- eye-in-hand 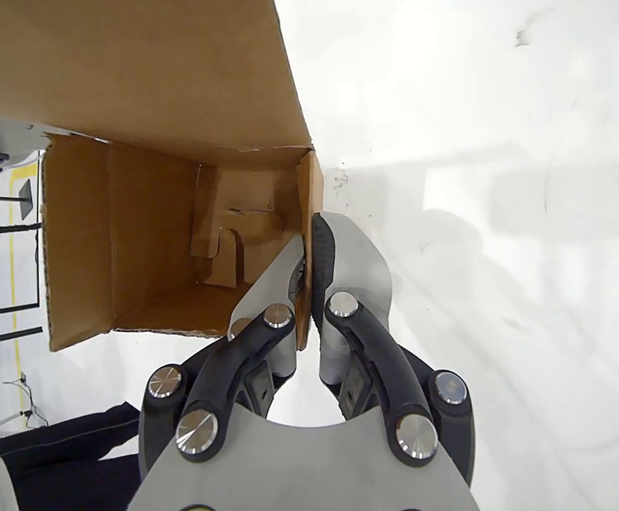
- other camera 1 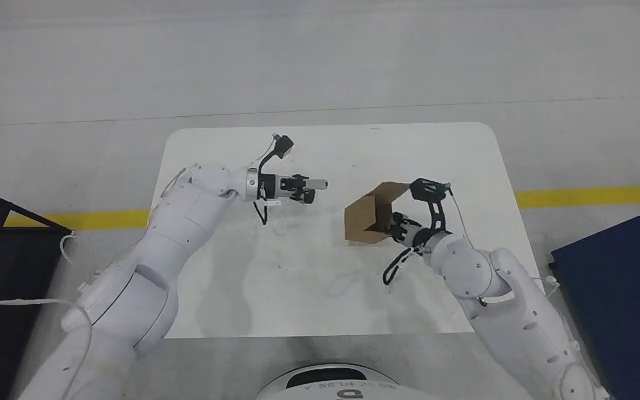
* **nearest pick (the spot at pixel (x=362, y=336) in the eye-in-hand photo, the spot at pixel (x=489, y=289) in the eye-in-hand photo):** The spot at pixel (x=362, y=336) in the eye-in-hand photo
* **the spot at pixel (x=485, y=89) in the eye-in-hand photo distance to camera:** 159 millimeters
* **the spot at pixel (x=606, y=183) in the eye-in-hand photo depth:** 135 millimeters
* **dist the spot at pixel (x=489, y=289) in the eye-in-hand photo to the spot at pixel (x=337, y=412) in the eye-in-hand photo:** 144 millimeters
